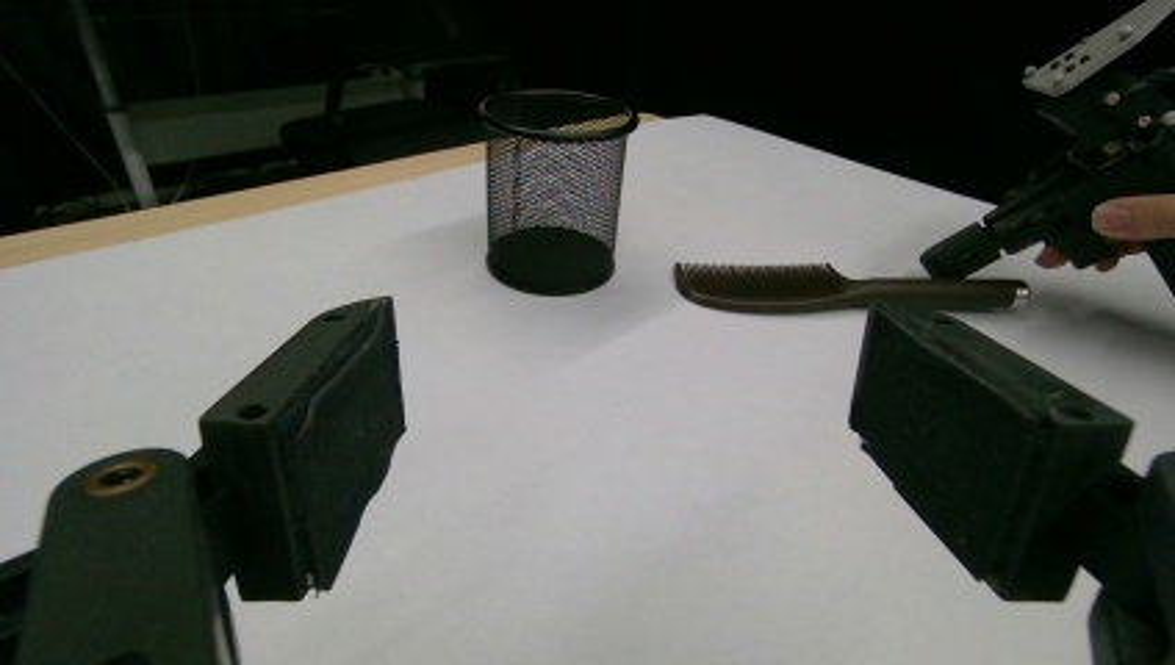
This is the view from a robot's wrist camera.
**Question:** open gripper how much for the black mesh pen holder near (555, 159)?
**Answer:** Around 74 mm, I'd say.

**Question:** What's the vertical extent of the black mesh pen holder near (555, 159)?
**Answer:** It stands 99 mm high.

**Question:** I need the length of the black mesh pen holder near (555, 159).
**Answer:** Estimated 125 mm.

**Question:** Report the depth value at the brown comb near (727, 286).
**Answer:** About 371 mm.

